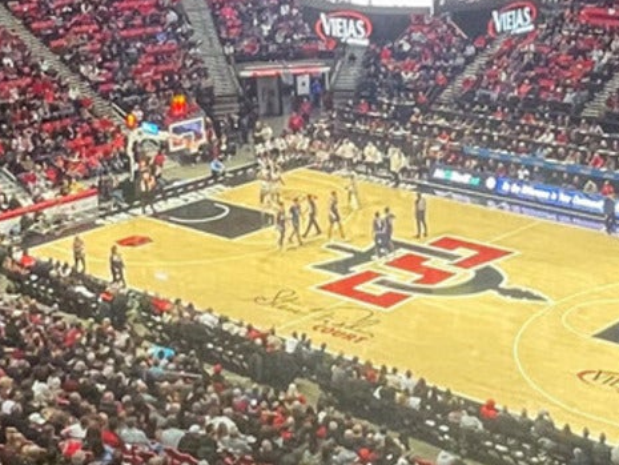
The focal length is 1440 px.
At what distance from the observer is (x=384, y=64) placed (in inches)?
2036

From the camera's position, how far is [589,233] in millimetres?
37381

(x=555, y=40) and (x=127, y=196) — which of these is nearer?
(x=127, y=196)

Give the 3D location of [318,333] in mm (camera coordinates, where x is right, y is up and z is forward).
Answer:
(223, -2144, 30691)

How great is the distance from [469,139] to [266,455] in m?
26.2

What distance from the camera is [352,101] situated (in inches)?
1970

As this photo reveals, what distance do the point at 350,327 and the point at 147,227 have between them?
34.1 feet

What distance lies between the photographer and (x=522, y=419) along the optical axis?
2320 cm

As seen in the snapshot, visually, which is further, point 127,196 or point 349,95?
point 349,95

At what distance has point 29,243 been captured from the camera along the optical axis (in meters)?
38.1

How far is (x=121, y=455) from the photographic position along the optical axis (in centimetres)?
1731

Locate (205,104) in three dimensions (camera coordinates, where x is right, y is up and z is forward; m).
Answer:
(-3.53, 4.42, 50.31)

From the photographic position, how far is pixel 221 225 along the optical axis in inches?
1554

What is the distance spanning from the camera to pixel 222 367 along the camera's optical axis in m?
28.1

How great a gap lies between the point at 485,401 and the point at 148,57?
92.4 ft

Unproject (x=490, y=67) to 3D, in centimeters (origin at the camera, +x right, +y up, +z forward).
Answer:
(624, 568, 4913)

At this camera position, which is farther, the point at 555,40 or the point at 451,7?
the point at 555,40

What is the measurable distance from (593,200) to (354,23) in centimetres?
858

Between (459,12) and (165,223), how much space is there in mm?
9942

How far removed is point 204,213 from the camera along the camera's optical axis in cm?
4076

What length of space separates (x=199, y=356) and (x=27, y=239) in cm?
1070
